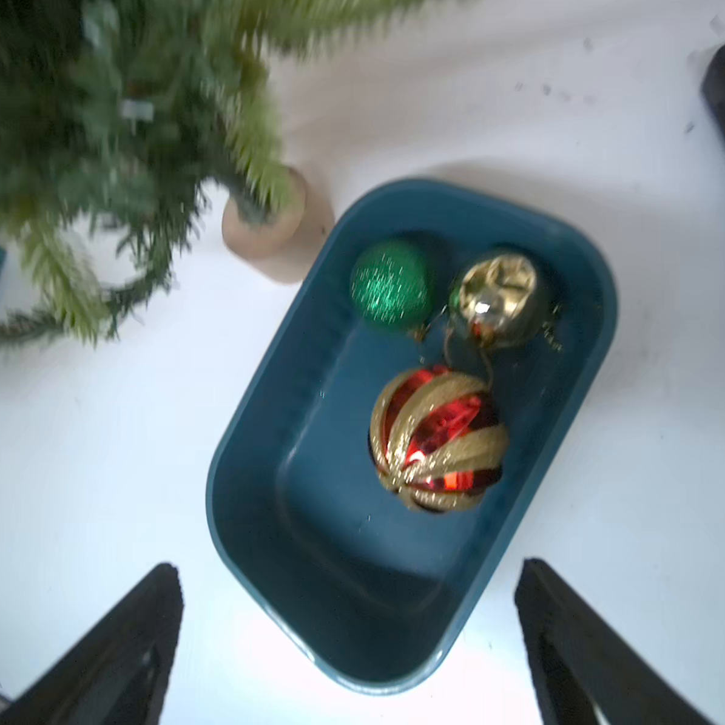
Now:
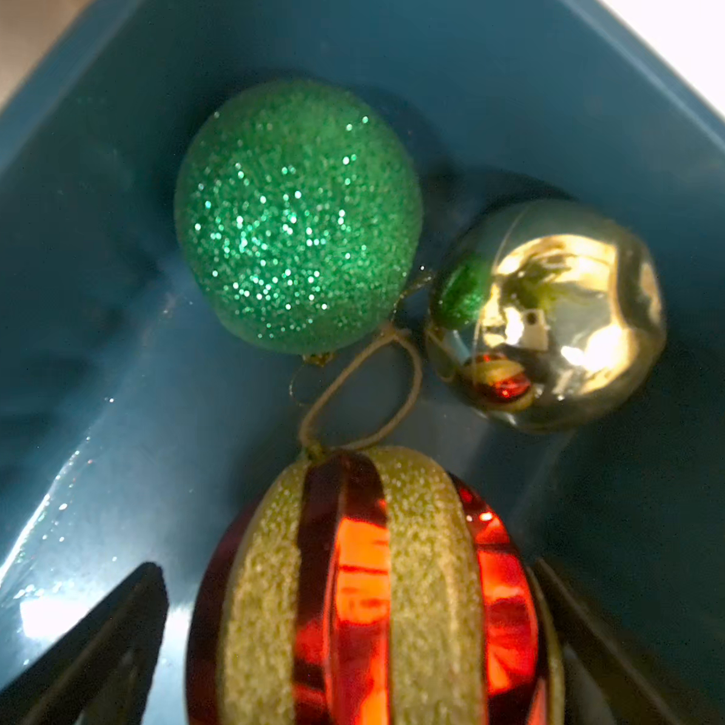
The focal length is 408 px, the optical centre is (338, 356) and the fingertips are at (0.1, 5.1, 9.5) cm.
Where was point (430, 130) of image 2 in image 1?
[436, 236]
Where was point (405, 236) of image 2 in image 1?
[420, 279]
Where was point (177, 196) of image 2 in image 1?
[349, 285]
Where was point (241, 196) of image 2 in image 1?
[365, 279]
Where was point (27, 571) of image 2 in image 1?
[314, 425]
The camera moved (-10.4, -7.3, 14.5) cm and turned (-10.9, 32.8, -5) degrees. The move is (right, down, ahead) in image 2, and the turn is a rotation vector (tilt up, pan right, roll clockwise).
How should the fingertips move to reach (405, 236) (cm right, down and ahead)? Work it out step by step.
Same point in image 1: (420, 279)
Lens distortion: small
Corrected for the turn = (420, 279) rotated by (10.9, -32.8, 5) degrees = (186, 184)
Parallax in x = 186 - 405 = -219 px
Pixels from centre = 186 - 338 = -152 px
Depth = (focal length * move right - pixels from centre * move ahead) / parallax = (408 * (-10.4) - (-152) * 14.5) / (-219) = (-4243.2 - (-2204)) / (-219) = -2039.2 / (-219) = 9.3 cm
Right of the camera = (x - centre x) * depth / focal length = (405 - 338) * 9.3 / 408 = 1.5 cm
Down from the camera = (y - centre y) * depth / focal length = (236 - 356) * 9.3 / 408 = -2.7 cm
Offset = (right, down, depth) - fingertips = (1.5, -2.7, 9.3) - (0.1, 5.1, 9.5) = (1.4, -7.8, -0.2) cm
Would the fingertips close on that exact spot? no
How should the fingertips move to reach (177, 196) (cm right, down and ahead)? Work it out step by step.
Same point in image 1: (349, 285)
Lens distortion: small
Corrected for the turn = (349, 285) rotated by (10.9, -32.8, 5) degrees = (95, 169)
Parallax in x = 95 - 177 = -82 px
Pixels from centre = 95 - 338 = -243 px
Depth = (focal length * move right - pixels from centre * move ahead) / parallax = (408 * (-10.4) - (-243) * 14.5) / (-82) = (-4243.2 - (-3523.5)) / (-82) = -719.7 / (-82) = 8.8 cm
Right of the camera ~ -3.5 cm
Down from the camera ~ -3.2 cm
Offset = (right, down, depth) - fingertips = (-3.5, -3.2, 8.8) - (0.1, 5.1, 9.5) = (-3.6, -8.3, -0.7) cm
Would the fingertips close on that exact spot? no
